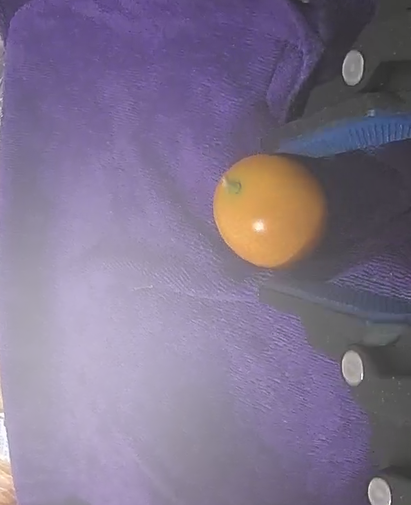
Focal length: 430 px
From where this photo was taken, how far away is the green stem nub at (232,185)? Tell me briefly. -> Approximately 11.0 cm.
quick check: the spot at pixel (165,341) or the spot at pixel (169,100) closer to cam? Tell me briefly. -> The spot at pixel (169,100).
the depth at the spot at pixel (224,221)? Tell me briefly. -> 11.4 cm.
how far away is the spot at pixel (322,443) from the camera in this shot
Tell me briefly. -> Estimated at 14.4 cm.
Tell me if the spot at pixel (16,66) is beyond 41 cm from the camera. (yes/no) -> No
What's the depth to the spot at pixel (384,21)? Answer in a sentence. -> It's roughly 6.4 cm from the lens.
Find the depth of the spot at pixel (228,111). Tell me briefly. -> Maybe 14.2 cm.
